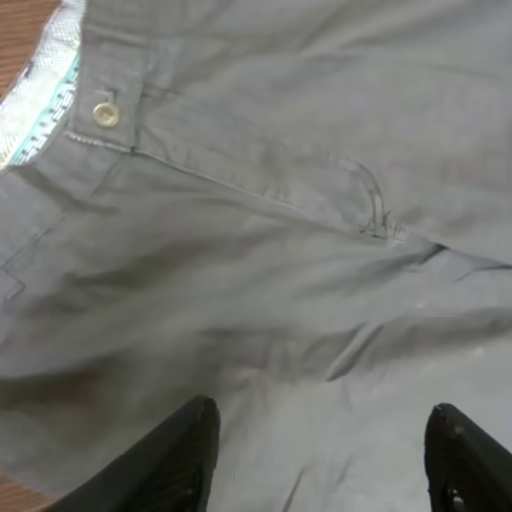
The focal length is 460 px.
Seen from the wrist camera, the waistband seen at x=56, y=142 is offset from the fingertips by 6 in left.
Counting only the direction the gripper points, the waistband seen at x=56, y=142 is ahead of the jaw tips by 8 in.
